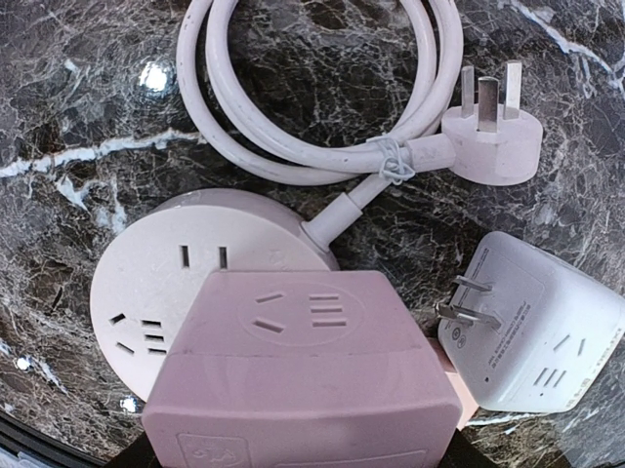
What's the camera's distance to point (272, 197)? Reply in plain English.
Approximately 12.6 centimetres.
Order the pink cube adapter at pixel (303, 370) and the white adapter at pixel (532, 331) by distance to the camera: which is closest? Reply in plain English.
The pink cube adapter is closer.
please estimate depth for point (106, 58)
Reply in plain English.
Estimated at 10.7 centimetres.
